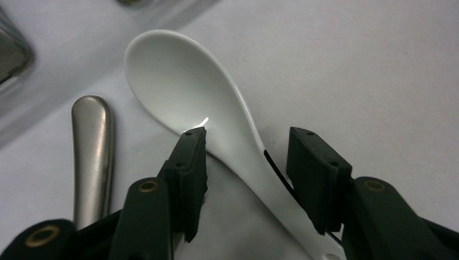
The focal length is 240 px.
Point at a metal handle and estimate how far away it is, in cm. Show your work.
Position in the image: (91, 113)
Opposite edges: (75, 162), (111, 161)
Apparent span = √((111 − 75)² + (162 − 161)²) = 36 px
Real span ≈ 1.5 cm
Distance = focal length × real span / apparent span = 240 × 1.5 / 36 = 10.0 cm
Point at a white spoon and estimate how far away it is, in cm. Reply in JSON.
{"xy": [184, 88], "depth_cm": 9.1}
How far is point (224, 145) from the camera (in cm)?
9.4
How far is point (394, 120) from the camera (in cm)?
11.6
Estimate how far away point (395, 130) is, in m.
0.12
